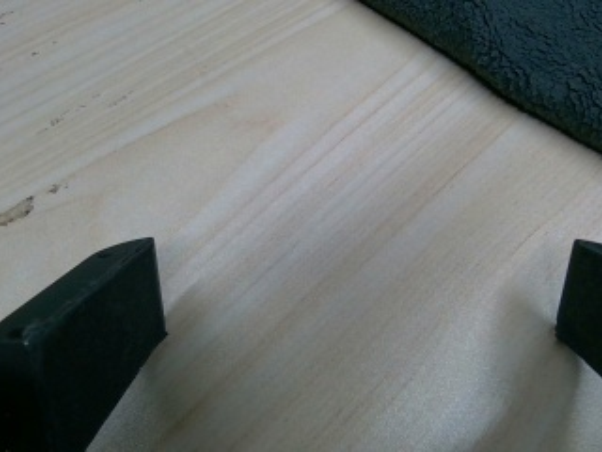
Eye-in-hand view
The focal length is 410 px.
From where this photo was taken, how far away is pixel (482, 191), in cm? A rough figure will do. Depth: 11 cm.
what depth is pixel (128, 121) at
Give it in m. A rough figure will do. It's about 0.13 m away.
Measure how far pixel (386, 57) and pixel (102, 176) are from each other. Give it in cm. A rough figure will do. Roughly 10 cm.
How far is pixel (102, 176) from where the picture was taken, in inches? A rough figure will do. I'd say 5 in.
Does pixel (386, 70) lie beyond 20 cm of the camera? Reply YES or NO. NO
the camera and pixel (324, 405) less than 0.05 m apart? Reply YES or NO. NO
